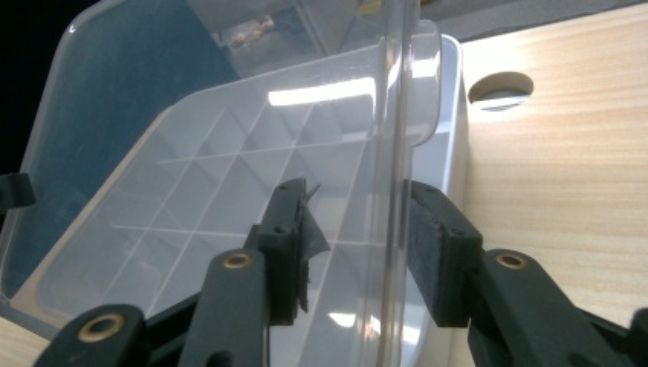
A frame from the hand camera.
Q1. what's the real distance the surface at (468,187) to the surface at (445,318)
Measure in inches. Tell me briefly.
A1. Approximately 7.3 in.

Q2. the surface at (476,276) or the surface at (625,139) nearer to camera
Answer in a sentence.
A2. The surface at (476,276) is nearer.

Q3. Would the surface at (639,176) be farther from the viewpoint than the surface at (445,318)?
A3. yes

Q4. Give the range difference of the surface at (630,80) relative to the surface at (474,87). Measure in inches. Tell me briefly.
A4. About -2.6 in.

